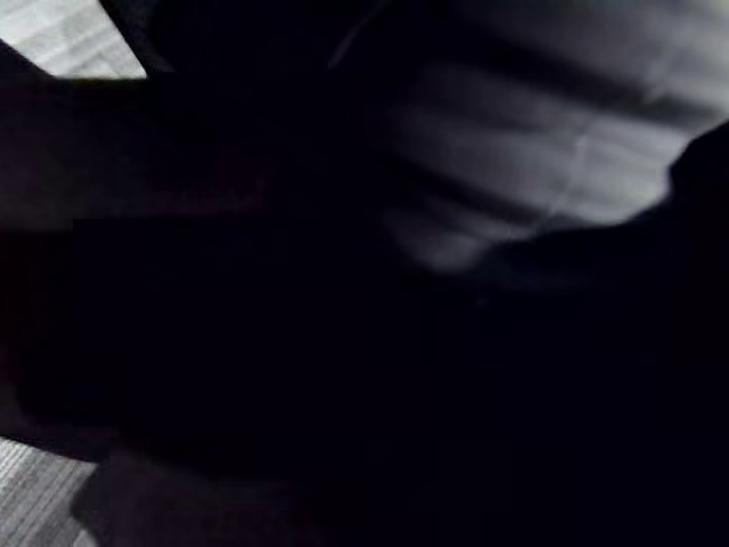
Query: Estimate the distance that separates the point at (622, 172) and the point at (512, 215). [metres]
Result: 0.022 metres.
Query: Depth estimate for the point at (447, 139), please. [metres]
Result: 0.057 metres.
Query: Range to the point at (587, 101)? [metres]
Result: 0.054 metres.
Query: If I'm looking through this camera, how far away is the point at (412, 215)? [metres]
Result: 0.070 metres.
